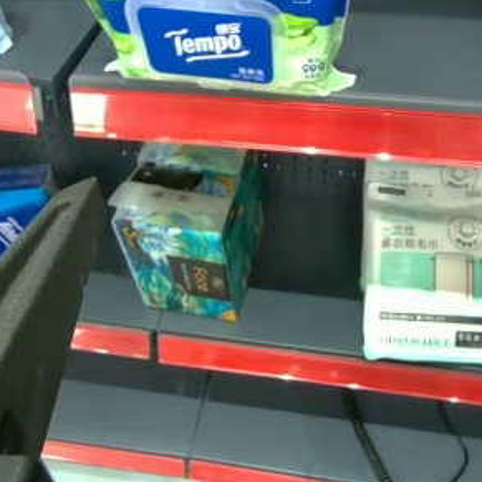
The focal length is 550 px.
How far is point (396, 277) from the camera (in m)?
0.671
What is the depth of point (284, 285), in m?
0.745
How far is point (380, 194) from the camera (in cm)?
71.6
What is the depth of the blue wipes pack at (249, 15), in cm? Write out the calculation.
True size ≈ 17.8 cm
Opposite edges: (91, 10), (347, 19)
Size in pixels = √((347 − 91)² + (19 − 10)²) = 256 px
Depth = focal length × true size / size in pixels = 550 × 17.8 / 256 = 38.2 cm
